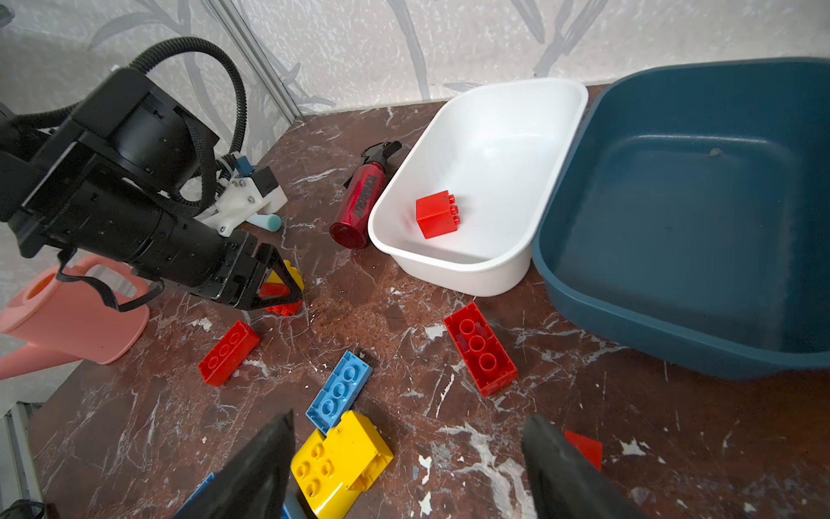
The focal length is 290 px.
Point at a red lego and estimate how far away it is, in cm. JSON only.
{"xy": [491, 366], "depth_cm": 23.1}
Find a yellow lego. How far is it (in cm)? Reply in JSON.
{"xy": [330, 496], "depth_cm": 21.8}
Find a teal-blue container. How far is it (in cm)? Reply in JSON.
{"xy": [681, 242], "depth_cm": 23.9}
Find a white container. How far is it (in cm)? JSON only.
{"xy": [488, 152], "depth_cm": 38.3}
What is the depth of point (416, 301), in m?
0.305
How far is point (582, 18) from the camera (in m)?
0.380
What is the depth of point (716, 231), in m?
0.234
